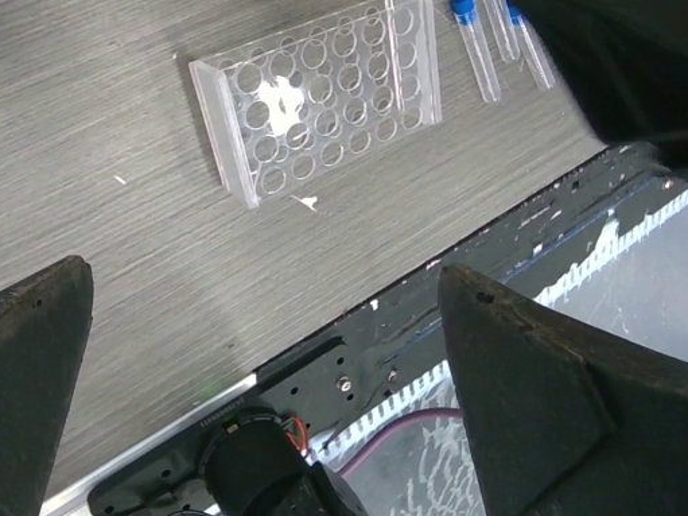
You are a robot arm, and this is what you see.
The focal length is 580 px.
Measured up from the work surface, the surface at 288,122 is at 20 millimeters.
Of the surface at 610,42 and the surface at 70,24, the surface at 70,24 is lower.
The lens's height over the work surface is 286 millimeters.
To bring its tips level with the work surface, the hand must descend 170 millimeters.
